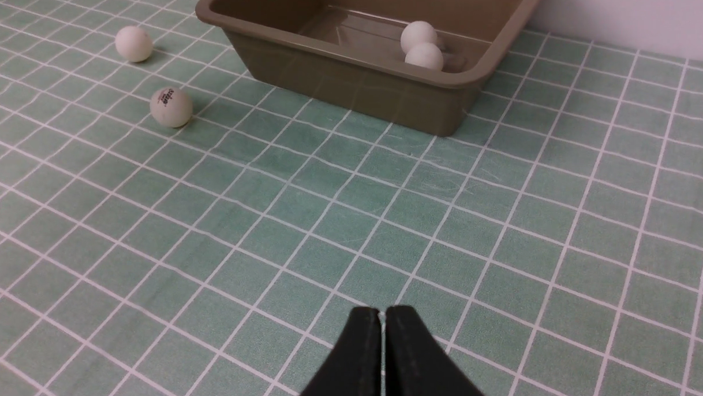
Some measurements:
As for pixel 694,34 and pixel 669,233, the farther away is pixel 694,34.
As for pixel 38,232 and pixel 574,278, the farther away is pixel 38,232.
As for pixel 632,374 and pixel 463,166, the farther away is pixel 463,166.
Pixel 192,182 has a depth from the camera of 50.9cm.
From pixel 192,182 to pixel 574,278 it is 35.1cm.
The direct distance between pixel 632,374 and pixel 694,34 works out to 38.7cm.
